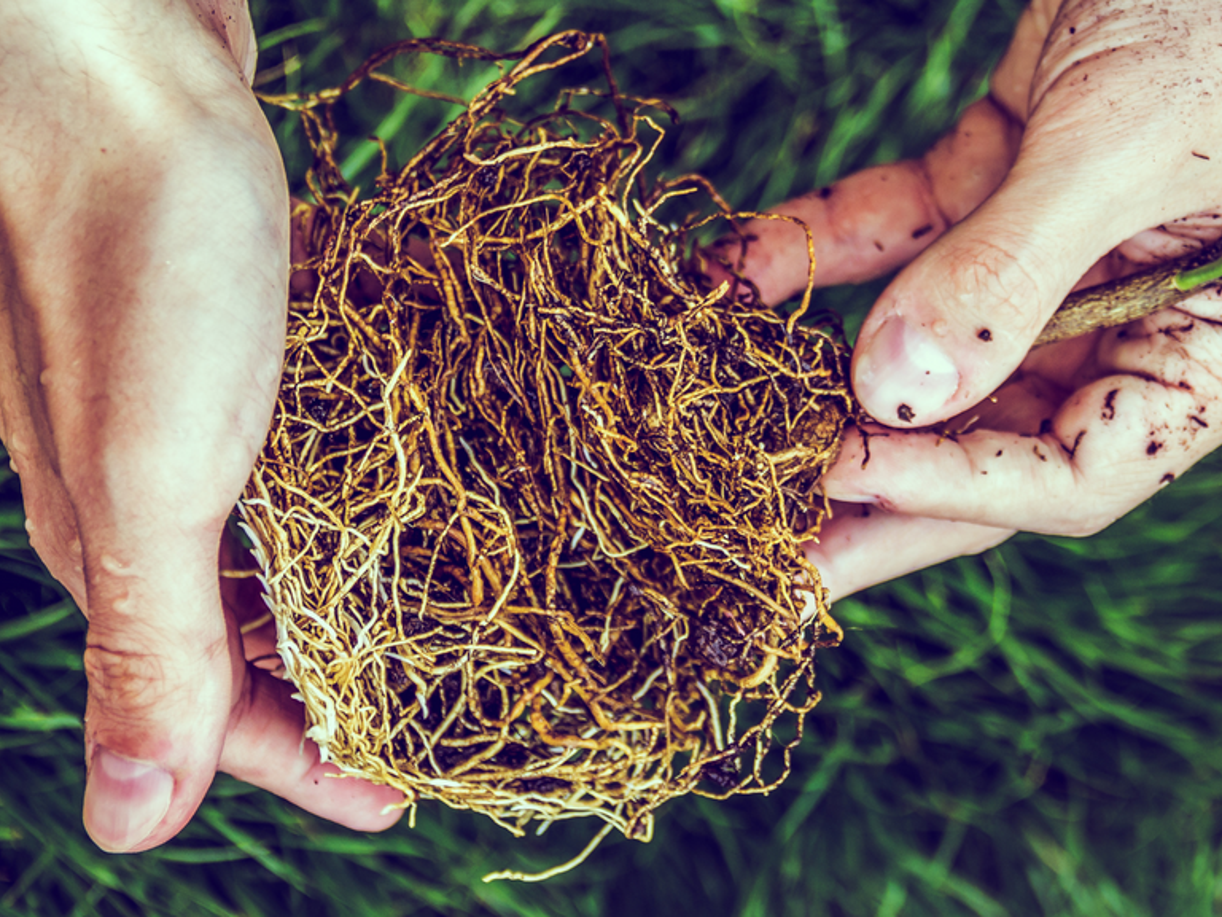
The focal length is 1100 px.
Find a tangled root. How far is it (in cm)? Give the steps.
Pixel: (541, 470)
Opposite edges: (476, 53), (600, 815)
Apparent span = sqrt((600 - 476)^2 + (815 - 53)^2) = 772 px
Real span: about 13.0 cm
Depth = focal length * real span / apparent span = 1100 * 13.0 / 772 = 18.5 cm
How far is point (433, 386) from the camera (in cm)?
18.5
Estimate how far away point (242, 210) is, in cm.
15.7
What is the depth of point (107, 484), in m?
0.151
